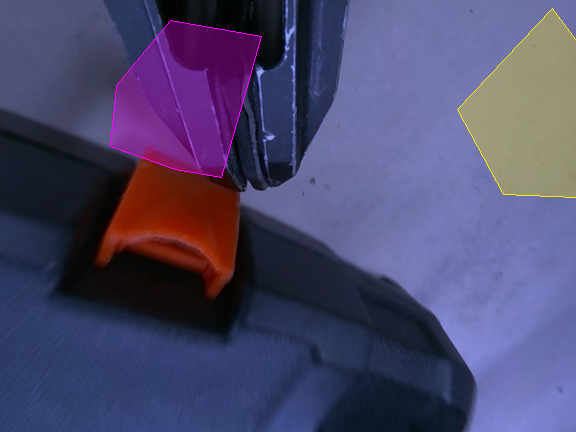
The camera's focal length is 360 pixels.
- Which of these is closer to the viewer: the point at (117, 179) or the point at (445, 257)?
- the point at (117, 179)
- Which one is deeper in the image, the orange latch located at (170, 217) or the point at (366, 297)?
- the point at (366, 297)
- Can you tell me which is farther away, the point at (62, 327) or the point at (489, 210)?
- the point at (489, 210)
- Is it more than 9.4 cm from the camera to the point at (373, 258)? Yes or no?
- yes
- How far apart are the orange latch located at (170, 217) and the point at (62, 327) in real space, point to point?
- 3 cm
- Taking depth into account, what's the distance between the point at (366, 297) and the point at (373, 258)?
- 4 cm
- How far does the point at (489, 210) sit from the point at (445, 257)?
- 3 cm
